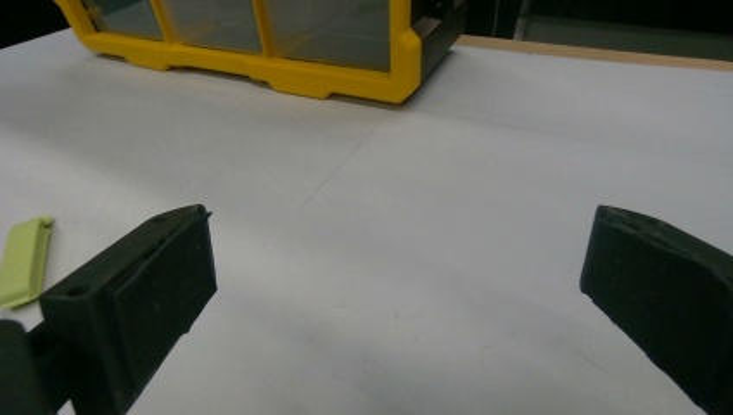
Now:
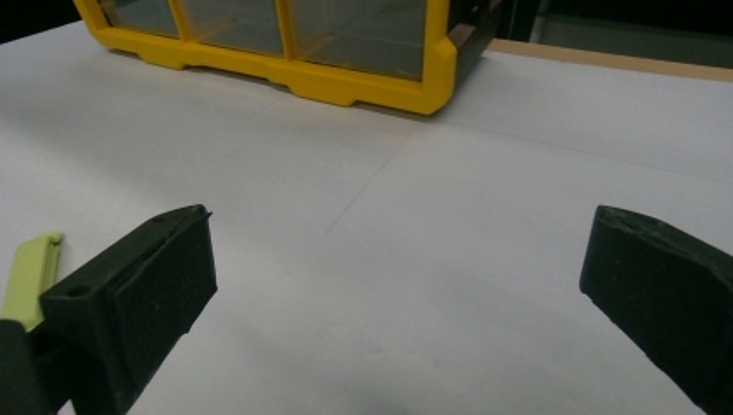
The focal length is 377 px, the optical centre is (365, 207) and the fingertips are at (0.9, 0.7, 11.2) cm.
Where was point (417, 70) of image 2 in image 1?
[386, 61]
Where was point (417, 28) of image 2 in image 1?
[385, 23]
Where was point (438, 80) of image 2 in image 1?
[405, 69]
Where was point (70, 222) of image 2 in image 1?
[59, 207]
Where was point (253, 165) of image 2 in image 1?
[233, 153]
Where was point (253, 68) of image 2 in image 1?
[234, 66]
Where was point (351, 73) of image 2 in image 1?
[326, 67]
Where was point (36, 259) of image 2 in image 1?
[28, 240]
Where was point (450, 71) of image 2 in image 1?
[416, 61]
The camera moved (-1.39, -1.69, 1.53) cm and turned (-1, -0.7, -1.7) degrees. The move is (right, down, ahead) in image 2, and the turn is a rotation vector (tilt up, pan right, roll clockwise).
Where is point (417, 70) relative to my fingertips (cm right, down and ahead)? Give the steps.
Same point in image 1: (386, 61)
Lens distortion: small
Without the rotation = (386, 61) rotated by (1, 0.7, 1.7) degrees = (395, 54)
Shift in x = 395 − 417 = -22 px
Pixels from centre = 395 − 365 = 30 px
Depth = (focal length × move right − pixels from centre × move ahead) / shift = (377 × (-1.39) − 30 × 1.53) / (-22) = (-524.03 − 45.9) / (-22) = -569.93 / (-22) = 25.9 cm
Right of the camera = (x − centre x) × depth / focal length = (417 − 365) × 25.9 / 377 = 3.6 cm
Down from the camera = (y − centre y) × depth / focal length = (70 − 207) × 25.9 / 377 = -9.4 cm
Offset = (right, down, depth) − fingertips = (3.6, -9.4, 25.9) − (0.9, 0.7, 11.2) = (2.7, -10.1, 14.7) cm
Would the fingertips close on that exact spot? no
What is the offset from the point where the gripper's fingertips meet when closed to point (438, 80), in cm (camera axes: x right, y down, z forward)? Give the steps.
Same point in image 1: (405, 69)
Lens distortion: small
Without the rotation = (405, 69) rotated by (1, 0.7, 1.7) degrees = (414, 63)
Shift in x = 414 − 438 = -24 px
Pixels from centre = 414 − 365 = 49 px
Depth = (focal length × move right − pixels from centre × move ahead) / shift = (377 × (-1.39) − 49 × 1.53) / (-24) = (-524.03 − 74.97) / (-24) = -599 / (-24) = 25.0 cm
Right of the camera = (x − centre x) × depth / focal length = (438 − 365) × 25.0 / 377 = 4.8 cm
Down from the camera = (y − centre y) × depth / focal length = (80 − 207) × 25.0 / 377 = -8.4 cm
Offset = (right, down, depth) − fingertips = (4.8, -8.4, 25.0) − (0.9, 0.7, 11.2) = (3.9, -9.1, 13.8) cm
Would the fingertips close on that exact spot? no
